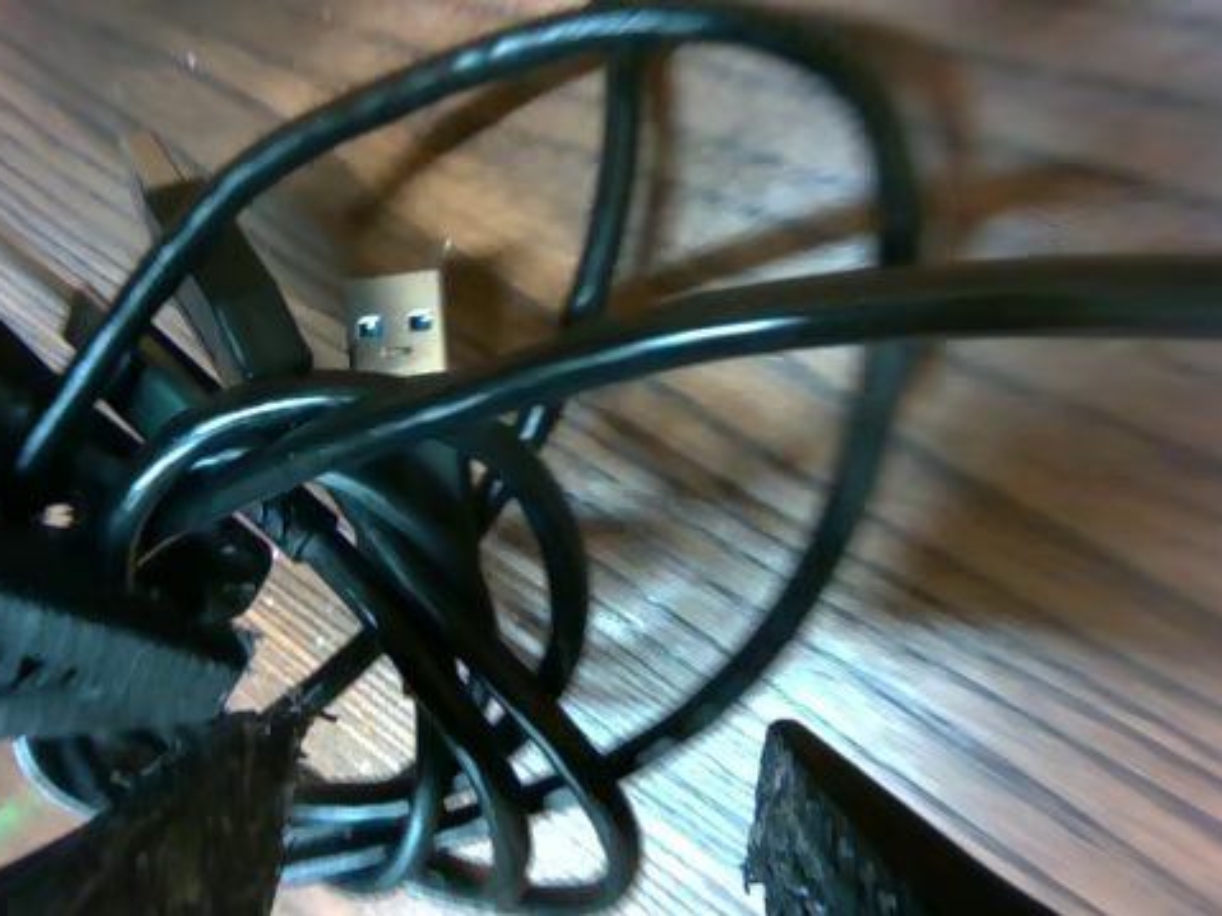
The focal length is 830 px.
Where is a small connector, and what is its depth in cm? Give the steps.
Location: (394, 304)
Endpoints: (349, 328), (443, 320)
Size in the image = sqrt((443 - 349)^2 + (328 - 320)^2) = 94 px
Actual size: about 1.1 cm
Depth = focal length * actual size / size in the image = 830 * 1.1 / 94 = 9.7 cm
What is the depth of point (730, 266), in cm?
10.2
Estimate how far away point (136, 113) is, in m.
0.142
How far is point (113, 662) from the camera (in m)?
0.091
